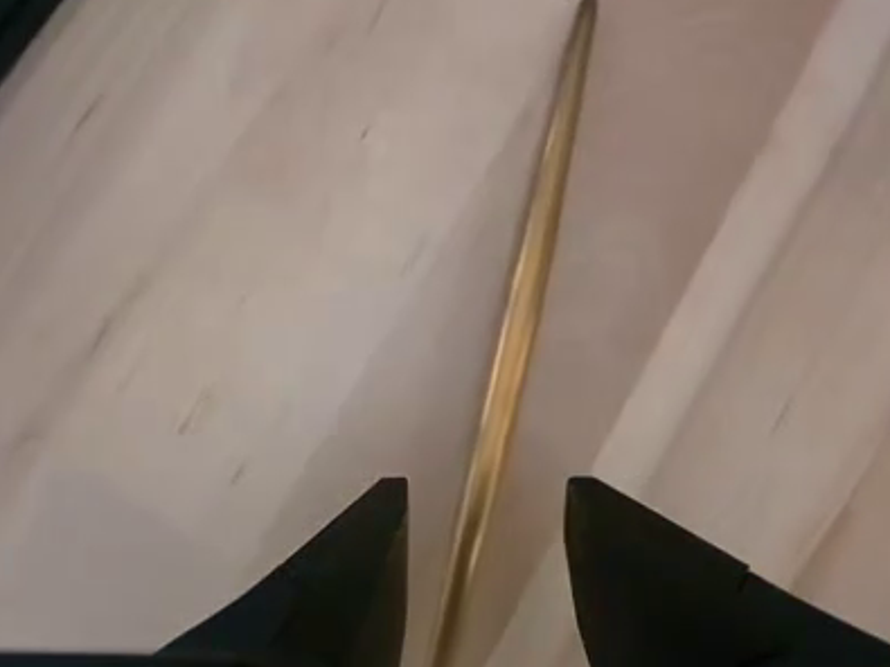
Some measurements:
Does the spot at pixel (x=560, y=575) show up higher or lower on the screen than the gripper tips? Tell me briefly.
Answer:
In the shot, the spot at pixel (x=560, y=575) appears lower than the gripper tips.
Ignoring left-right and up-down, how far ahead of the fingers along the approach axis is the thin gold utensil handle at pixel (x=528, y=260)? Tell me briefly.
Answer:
4.9 cm ahead.
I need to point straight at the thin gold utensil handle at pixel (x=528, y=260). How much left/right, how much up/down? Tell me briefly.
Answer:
Slide 1.2 cm to the right and 2.8 cm up.
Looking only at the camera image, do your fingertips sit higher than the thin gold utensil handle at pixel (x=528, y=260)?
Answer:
No.
